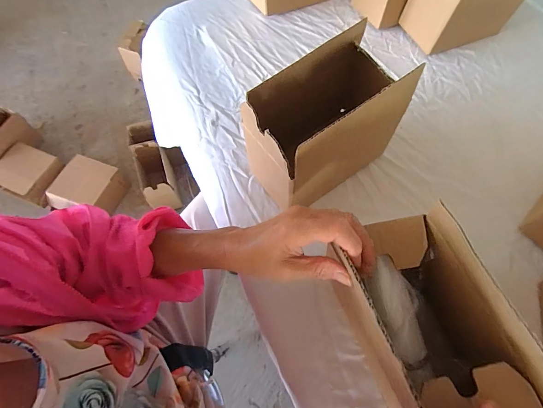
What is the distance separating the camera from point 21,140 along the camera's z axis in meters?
1.133

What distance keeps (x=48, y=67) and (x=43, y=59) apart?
76mm

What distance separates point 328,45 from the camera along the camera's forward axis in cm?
33.9

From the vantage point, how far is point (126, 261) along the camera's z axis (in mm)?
317

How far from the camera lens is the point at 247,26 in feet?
2.010

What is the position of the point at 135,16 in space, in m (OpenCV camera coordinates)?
(-0.707, -0.976, 1.660)

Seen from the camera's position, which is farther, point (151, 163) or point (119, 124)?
point (119, 124)

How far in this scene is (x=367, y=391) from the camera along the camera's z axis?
338 millimetres

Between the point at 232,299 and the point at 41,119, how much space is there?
110.4cm

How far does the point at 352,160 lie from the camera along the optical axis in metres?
0.402

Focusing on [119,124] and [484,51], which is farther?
[119,124]

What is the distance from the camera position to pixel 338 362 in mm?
353

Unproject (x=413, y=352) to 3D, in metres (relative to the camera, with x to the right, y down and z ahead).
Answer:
(0.128, 0.134, 0.286)

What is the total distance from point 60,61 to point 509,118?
1.683m

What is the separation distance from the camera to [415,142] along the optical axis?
1.597 feet

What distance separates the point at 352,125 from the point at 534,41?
0.569 m

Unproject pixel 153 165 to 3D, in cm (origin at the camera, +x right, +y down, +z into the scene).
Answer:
(-43.6, -14.1, 118.0)

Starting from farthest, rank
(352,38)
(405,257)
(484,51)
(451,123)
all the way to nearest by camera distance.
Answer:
(484,51) > (451,123) > (352,38) > (405,257)

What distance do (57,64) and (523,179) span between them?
1.730 m

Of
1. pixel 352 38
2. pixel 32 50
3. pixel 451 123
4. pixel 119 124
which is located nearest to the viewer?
pixel 352 38

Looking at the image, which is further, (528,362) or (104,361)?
(104,361)

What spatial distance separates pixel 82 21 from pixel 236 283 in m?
1.649

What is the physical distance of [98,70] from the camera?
55.92 inches
